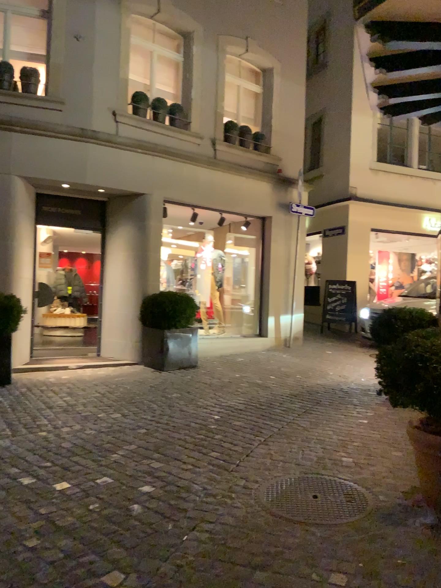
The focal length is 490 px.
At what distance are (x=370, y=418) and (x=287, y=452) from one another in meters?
1.23

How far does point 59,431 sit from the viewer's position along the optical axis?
401 centimetres

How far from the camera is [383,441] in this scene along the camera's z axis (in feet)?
12.9

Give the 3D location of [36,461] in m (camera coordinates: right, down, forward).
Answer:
(-1.27, 1.21, 3.38)

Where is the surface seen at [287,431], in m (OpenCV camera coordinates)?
(0.57, 1.23, 4.15)

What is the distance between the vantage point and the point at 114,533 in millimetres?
2504

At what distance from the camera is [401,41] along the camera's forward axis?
3412mm

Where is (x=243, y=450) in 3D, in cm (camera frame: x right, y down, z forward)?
(18, 124, 371)

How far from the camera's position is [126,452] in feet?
11.8

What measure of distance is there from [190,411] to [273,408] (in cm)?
82

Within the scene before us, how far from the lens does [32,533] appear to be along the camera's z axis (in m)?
2.47

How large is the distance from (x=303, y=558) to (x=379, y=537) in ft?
1.53

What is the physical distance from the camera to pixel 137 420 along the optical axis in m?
4.39

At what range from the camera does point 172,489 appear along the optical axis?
301cm

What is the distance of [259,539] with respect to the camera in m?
2.46
